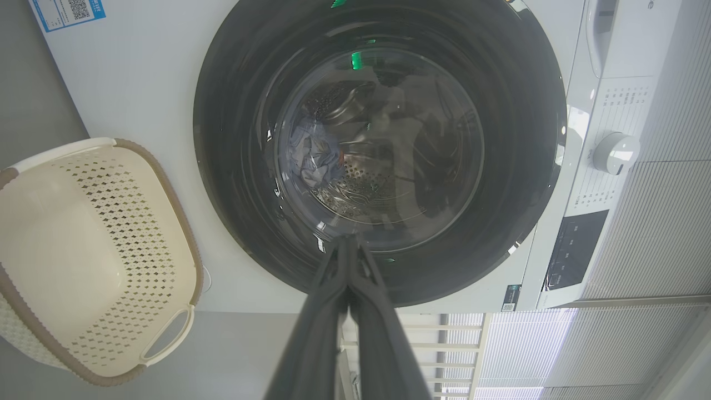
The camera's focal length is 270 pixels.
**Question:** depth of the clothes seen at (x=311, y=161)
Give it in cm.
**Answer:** 46

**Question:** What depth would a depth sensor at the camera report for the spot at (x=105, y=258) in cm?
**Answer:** 45

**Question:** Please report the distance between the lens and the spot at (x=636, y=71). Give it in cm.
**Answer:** 31

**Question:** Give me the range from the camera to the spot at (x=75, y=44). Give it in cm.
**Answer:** 34

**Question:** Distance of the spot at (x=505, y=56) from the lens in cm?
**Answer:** 29

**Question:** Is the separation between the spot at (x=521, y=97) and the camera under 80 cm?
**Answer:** Yes.

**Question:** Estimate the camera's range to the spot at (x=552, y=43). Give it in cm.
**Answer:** 30

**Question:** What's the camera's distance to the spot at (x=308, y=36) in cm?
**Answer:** 31

